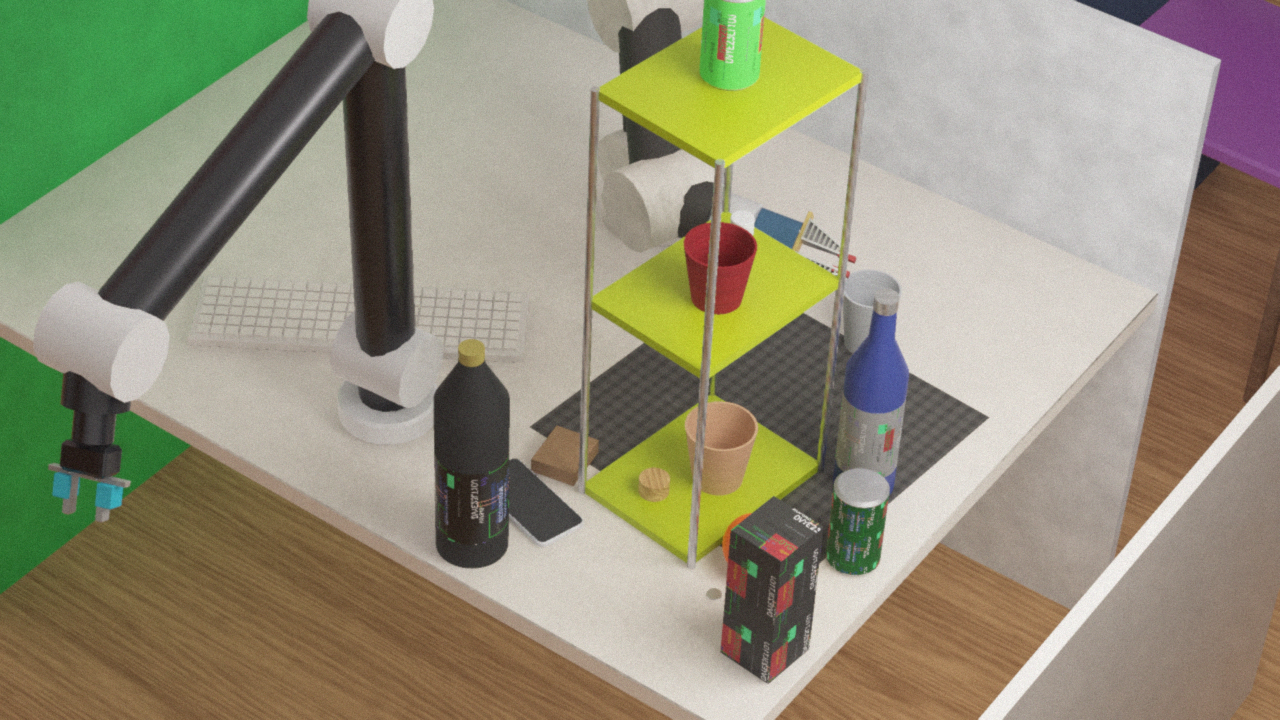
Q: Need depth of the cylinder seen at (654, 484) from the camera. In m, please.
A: about 3.35 m
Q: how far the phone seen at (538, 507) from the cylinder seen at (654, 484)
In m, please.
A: about 0.14 m
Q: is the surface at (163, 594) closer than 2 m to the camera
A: no
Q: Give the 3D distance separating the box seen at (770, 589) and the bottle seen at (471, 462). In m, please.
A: about 0.38 m
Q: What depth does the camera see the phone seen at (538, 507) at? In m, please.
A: about 3.35 m
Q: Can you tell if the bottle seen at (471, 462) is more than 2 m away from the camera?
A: yes
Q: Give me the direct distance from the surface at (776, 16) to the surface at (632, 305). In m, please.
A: about 0.84 m
